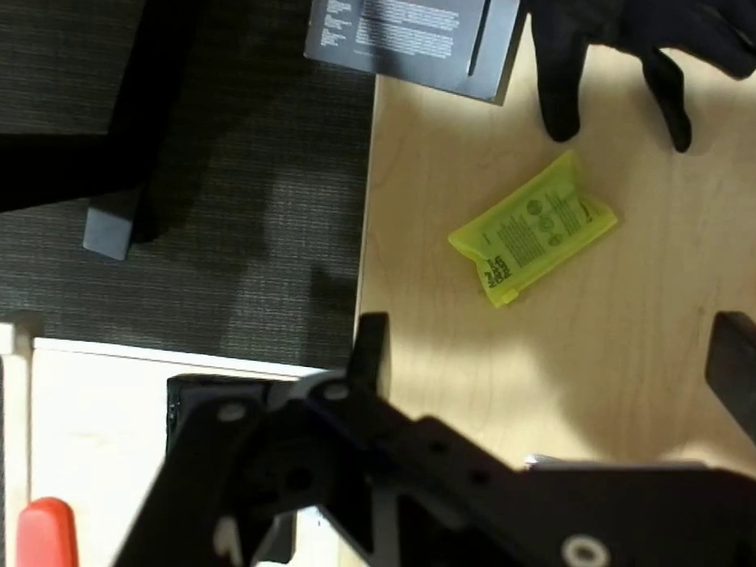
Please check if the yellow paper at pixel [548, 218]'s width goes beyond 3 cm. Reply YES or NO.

YES

